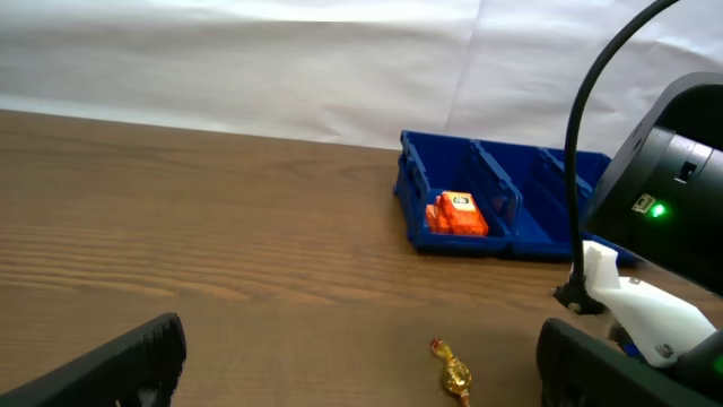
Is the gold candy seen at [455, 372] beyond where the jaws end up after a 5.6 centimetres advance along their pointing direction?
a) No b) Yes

b) Yes

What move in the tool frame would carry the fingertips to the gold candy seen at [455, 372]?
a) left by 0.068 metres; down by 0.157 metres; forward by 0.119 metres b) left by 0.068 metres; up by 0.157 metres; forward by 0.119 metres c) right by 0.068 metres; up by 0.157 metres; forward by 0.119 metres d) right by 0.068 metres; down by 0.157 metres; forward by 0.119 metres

d) right by 0.068 metres; down by 0.157 metres; forward by 0.119 metres

